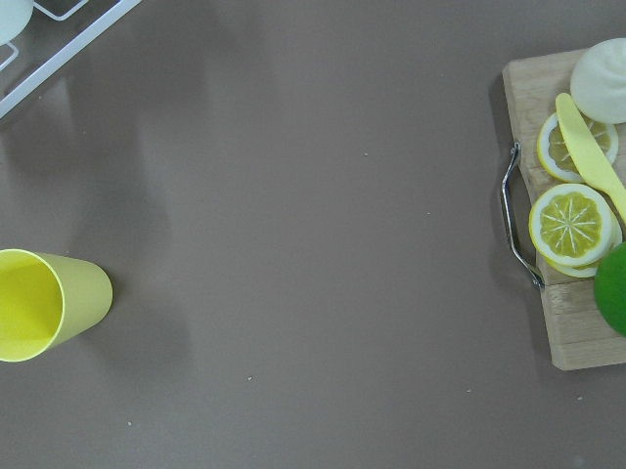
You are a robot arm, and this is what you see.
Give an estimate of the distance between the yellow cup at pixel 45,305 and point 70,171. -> 115 mm.
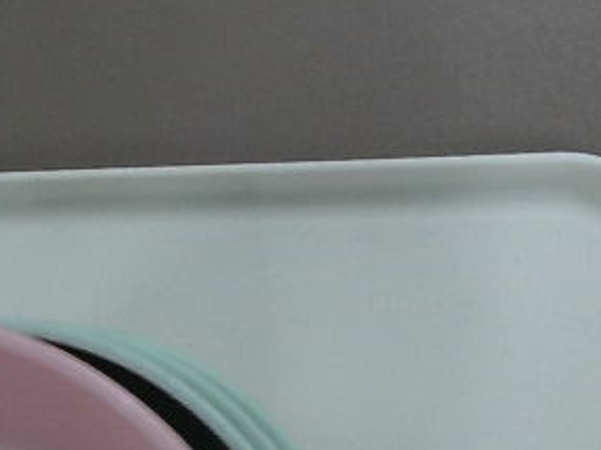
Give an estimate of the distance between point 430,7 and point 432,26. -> 6 mm.
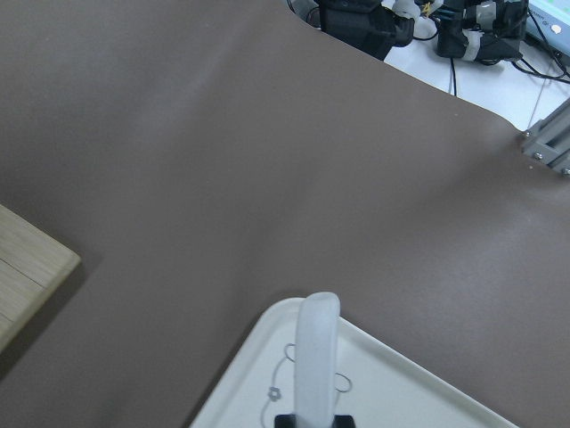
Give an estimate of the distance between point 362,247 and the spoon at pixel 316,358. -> 226 mm.
